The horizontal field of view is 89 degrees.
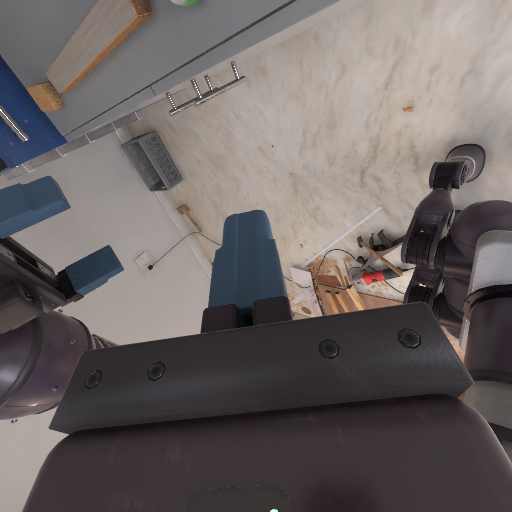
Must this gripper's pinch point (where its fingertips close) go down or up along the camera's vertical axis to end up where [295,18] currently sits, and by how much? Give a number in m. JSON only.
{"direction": "up", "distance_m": 0.260}

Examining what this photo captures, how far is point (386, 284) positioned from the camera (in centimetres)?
158.4

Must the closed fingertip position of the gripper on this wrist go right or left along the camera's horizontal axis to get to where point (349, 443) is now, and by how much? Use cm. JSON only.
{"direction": "right", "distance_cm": 1.8}

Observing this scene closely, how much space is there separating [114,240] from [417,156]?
213.1 centimetres

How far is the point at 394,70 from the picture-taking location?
2.928 ft

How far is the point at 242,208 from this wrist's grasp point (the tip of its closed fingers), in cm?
180.2

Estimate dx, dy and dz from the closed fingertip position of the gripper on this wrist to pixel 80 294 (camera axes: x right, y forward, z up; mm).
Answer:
(-190, 150, -50)

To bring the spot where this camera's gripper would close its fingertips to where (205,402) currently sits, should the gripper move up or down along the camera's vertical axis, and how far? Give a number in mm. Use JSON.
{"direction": "down", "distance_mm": 40}

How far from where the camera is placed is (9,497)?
1828 millimetres

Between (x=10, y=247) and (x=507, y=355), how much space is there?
75.2 centimetres

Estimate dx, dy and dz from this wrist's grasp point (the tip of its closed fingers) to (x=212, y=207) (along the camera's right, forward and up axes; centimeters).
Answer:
(-35.6, 198.5, 39.1)

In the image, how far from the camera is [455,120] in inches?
34.99

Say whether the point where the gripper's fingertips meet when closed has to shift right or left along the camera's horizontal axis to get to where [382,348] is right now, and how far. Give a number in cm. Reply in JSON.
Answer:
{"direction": "right", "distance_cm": 3.0}

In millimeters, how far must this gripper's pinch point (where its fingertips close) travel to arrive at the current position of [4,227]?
194

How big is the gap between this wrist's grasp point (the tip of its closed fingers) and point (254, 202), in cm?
168.4

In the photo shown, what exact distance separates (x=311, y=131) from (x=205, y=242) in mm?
1671

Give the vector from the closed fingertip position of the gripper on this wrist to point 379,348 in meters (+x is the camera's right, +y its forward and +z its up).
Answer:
(0.029, -0.074, -0.028)

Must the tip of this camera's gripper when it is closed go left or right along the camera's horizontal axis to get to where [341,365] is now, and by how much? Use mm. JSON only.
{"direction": "right", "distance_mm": 20}

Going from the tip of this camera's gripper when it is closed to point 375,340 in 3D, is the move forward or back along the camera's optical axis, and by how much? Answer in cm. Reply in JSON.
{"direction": "back", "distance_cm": 7.2}

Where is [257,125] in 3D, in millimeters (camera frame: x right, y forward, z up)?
(8, 1352, 686)
